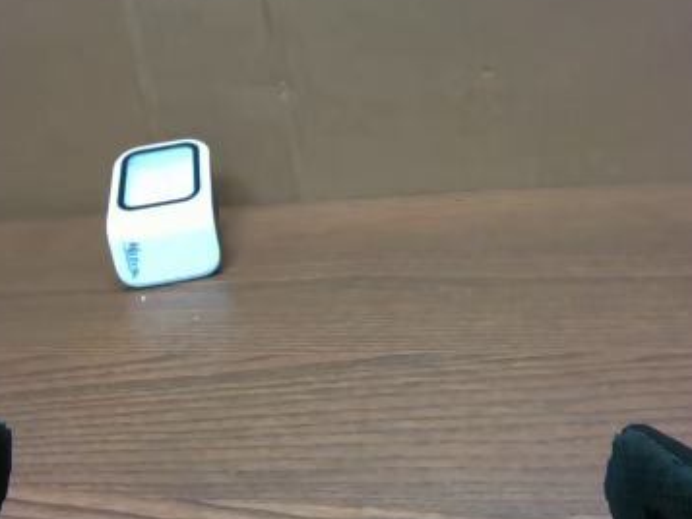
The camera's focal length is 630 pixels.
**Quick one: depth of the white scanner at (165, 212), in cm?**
49.8 cm.

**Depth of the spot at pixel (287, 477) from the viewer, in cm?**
33.4 cm.

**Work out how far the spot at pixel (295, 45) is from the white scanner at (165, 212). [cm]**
20.3 cm.

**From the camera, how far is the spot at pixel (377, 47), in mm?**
565 mm.

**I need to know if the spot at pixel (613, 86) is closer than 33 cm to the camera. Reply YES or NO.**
NO.

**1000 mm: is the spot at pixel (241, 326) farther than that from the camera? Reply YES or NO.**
NO.

